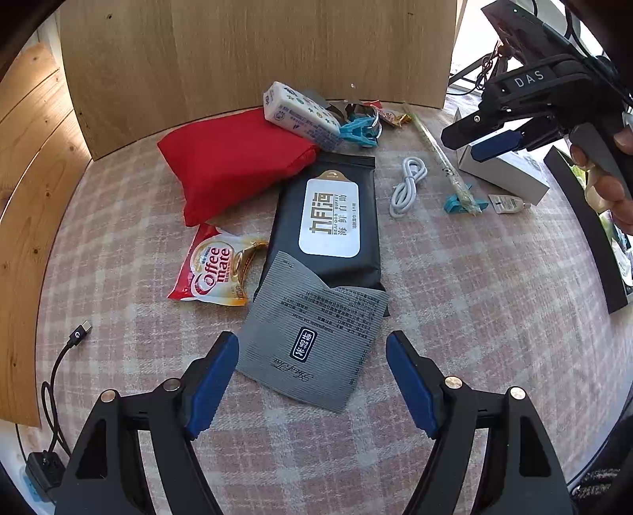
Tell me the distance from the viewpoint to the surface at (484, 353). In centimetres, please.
13.5

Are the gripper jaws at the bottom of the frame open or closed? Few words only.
Open, jaws wide apart

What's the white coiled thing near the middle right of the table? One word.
Cable

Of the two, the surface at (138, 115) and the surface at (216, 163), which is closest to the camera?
surface at (216, 163)

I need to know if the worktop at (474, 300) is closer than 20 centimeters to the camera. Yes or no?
yes

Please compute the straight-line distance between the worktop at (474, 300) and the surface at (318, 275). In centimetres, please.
12.0

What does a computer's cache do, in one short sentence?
It keeps frequently used data close by so it can be accessed faster.

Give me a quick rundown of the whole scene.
A table with a checked cloth holds a cluster of small items, including a red pouch, snack packaging, a black packet, a grey packet and a few clips. Black gripper jaws with blue pads reach in from the bottom, and another black device with blue pads is at the top right next to someone's fingers. Wooden boards stand behind and to the left of the table.

